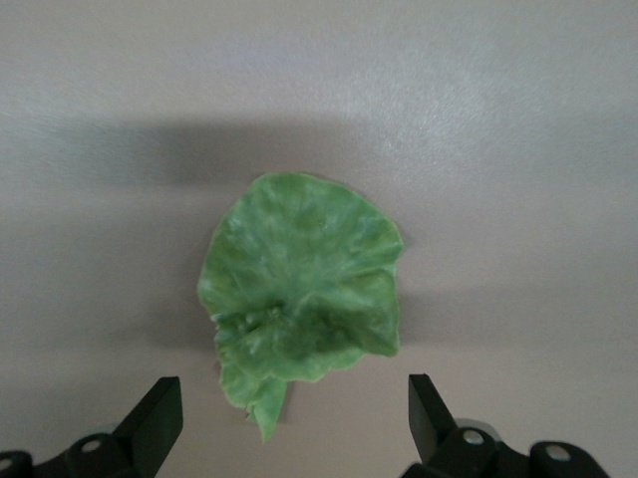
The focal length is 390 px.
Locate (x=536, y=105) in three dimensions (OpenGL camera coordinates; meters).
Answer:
(0.104, 0.066, -0.185)

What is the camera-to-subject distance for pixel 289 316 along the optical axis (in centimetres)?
21.0

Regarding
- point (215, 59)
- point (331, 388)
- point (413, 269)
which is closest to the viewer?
point (215, 59)

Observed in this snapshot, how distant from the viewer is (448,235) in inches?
7.98

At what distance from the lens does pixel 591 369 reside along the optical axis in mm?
223

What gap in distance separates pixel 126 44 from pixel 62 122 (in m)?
0.050

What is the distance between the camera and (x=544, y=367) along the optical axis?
22.3 centimetres

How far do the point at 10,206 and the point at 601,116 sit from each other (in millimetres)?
302

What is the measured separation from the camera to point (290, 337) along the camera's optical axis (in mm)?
211

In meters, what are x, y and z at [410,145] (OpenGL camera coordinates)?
(0.044, 0.047, -0.191)

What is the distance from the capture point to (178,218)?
0.201m

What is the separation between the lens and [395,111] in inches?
7.33

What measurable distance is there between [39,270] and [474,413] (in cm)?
26.2

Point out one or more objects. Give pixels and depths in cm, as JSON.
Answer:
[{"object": "lettuce", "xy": [299, 299], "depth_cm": 20.8}]

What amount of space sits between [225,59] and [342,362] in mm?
169

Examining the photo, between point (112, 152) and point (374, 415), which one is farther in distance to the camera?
point (374, 415)

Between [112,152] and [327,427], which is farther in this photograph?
[327,427]

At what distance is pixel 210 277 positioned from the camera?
0.677 feet
